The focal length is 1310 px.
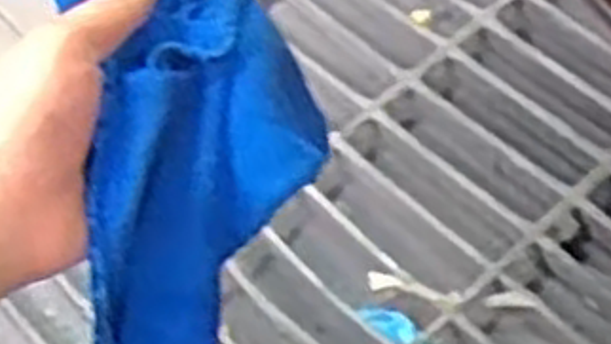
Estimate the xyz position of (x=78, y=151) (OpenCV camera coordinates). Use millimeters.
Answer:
(-84, -8, 490)

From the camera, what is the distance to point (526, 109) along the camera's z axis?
1.039 m

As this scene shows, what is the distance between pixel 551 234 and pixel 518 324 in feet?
0.237

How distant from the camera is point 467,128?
41.47 inches

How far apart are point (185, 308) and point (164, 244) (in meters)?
0.028

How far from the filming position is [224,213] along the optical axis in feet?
1.682

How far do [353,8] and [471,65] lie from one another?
0.421 feet

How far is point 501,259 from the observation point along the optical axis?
0.942 metres

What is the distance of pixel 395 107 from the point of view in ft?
3.523

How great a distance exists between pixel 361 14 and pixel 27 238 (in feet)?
2.288

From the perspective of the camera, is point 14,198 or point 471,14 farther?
point 471,14

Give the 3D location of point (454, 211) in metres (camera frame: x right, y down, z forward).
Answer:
(0.117, 0.031, 1.025)

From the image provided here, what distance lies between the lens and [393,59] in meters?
1.113

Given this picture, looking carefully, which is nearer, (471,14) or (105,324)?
(105,324)

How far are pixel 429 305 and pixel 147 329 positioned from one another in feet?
1.600

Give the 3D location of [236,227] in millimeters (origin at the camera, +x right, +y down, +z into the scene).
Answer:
(-27, 22, 516)

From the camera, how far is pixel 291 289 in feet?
3.323

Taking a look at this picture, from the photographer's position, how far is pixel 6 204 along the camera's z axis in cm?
47.0

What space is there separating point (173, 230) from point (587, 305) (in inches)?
20.01

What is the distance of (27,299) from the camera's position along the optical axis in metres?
1.036
